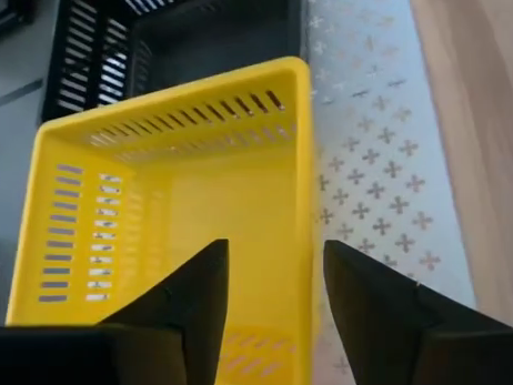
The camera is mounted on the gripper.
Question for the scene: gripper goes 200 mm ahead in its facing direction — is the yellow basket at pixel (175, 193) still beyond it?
No
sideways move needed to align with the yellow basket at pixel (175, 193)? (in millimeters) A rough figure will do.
51 left
